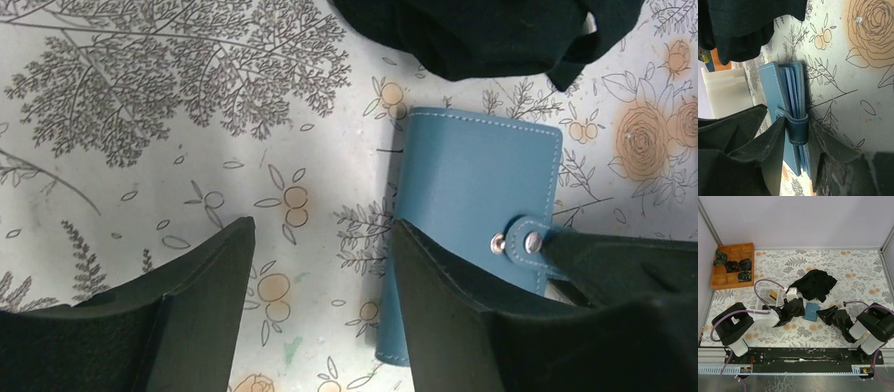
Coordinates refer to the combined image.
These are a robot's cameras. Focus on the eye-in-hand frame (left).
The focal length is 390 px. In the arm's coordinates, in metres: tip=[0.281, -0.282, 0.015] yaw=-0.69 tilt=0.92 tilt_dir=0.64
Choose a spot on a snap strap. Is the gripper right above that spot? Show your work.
Snap strap: pixel (524, 241)
Spot straight below the gripper: (315, 223)
Offset right in the image ≈ 0.084 m
Offset up in the image ≈ -0.008 m
Image right, in the arm's axes = (cos(yaw), sin(yaw)) = (cos(-0.69), sin(-0.69)) = (0.771, -0.637)
Image up, in the arm's axes = (-sin(yaw), cos(yaw)) = (0.637, 0.771)
Move = offset right * image right + offset up * image up = 0.084 * (0.771, -0.637) + (-0.008) * (0.637, 0.771) = (0.060, -0.060) m
Target = tip + move = (0.281, -0.282) + (0.060, -0.060) = (0.341, -0.342) m
Length of the move = sqrt(0.060^2 + (-0.060)^2) = 0.085 m
Lined up (within 0.02 m)? 0.085 >= 0.02, so no
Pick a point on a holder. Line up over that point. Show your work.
Holder: pixel (474, 183)
Spot straight below the gripper: (315, 223)
Offset right in the image ≈ 0.061 m
Offset up in the image ≈ 0.017 m
Image right, in the arm's axes = (cos(yaw), sin(yaw)) = (cos(-0.69), sin(-0.69)) = (0.771, -0.637)
Image up, in the arm's axes = (-sin(yaw), cos(yaw)) = (0.637, 0.771)
Move = offset right * image right + offset up * image up = 0.061 * (0.771, -0.637) + 0.017 * (0.637, 0.771) = (0.058, -0.026) m
Target = tip + move = (0.281, -0.282) + (0.058, -0.026) = (0.339, -0.308) m
Length of the move = sqrt(0.058^2 + (-0.026)^2) = 0.064 m
Lined up to begin with (within 0.02 m)? 0.064 >= 0.02, so no
